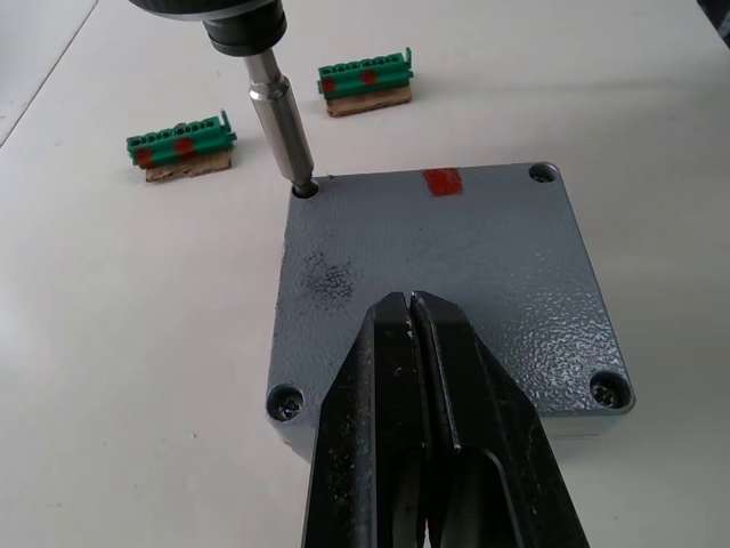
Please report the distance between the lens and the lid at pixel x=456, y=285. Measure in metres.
Maybe 0.111 metres.
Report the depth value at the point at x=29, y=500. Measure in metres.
Roughly 0.145 metres from the viewpoint.
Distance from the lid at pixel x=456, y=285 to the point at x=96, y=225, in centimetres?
That's roughly 17.9 centimetres.
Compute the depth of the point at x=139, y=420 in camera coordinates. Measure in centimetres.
About 15.6 centimetres.
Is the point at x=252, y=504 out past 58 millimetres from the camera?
yes
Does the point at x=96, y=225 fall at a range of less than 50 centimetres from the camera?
yes
